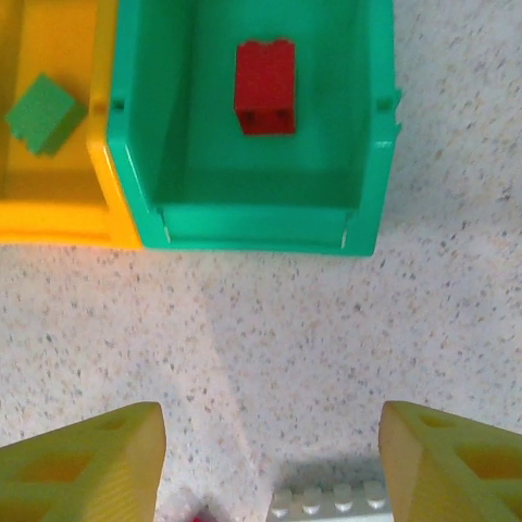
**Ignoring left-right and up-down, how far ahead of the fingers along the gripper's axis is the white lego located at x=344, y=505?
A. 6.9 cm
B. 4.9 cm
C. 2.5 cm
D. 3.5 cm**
A

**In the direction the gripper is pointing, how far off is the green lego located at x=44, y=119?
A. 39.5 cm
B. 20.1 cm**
B

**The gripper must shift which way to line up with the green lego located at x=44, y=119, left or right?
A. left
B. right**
A

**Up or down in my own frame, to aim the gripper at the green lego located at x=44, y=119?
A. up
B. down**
A

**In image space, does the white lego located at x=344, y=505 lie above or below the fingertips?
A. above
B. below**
B

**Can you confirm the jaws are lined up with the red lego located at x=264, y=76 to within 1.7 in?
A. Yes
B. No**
B

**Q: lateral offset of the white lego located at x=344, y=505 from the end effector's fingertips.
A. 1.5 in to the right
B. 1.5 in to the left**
A

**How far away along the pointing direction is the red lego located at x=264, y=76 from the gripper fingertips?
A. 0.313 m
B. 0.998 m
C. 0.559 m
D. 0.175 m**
D

